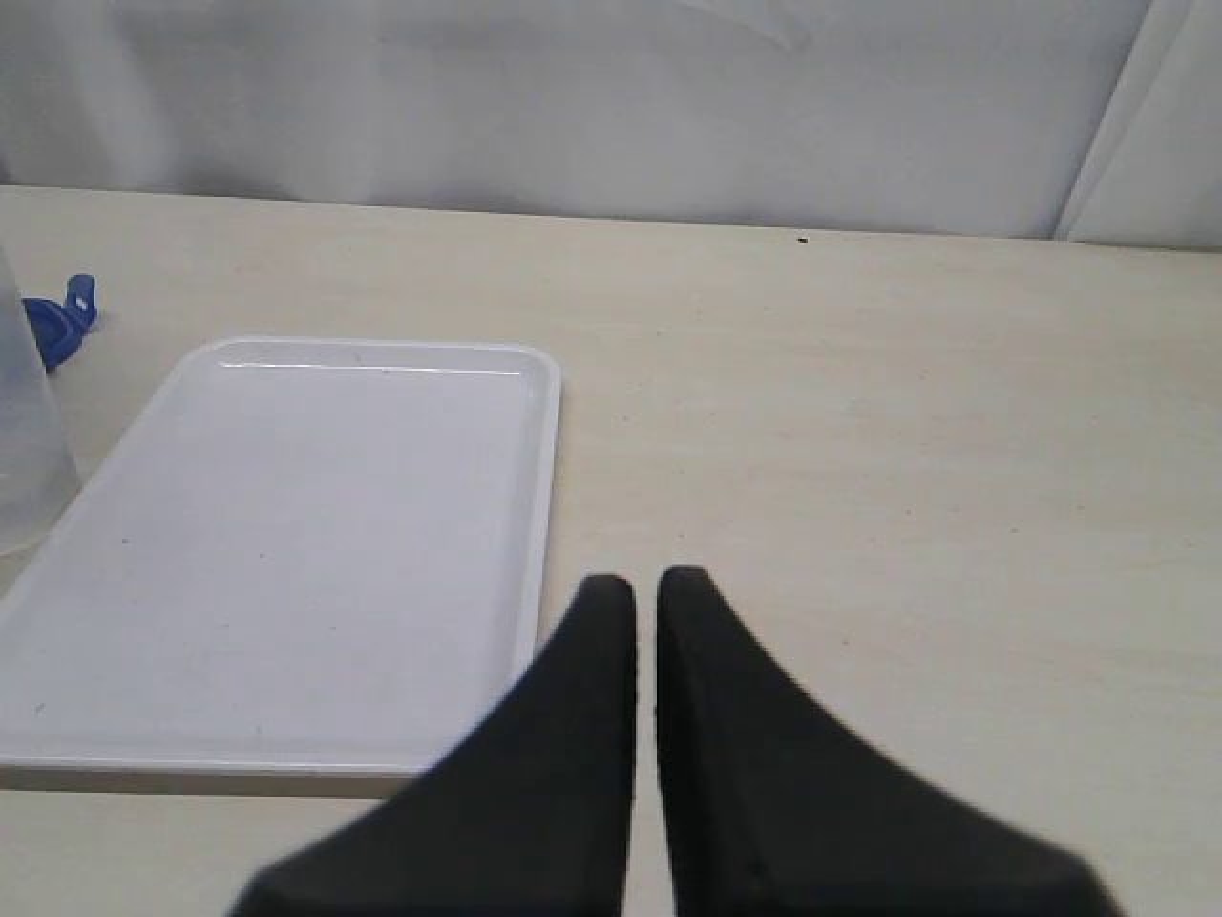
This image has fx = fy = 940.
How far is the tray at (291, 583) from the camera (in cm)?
38.9
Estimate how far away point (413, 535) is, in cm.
41.0
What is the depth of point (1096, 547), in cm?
41.4
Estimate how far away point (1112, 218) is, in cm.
65.5
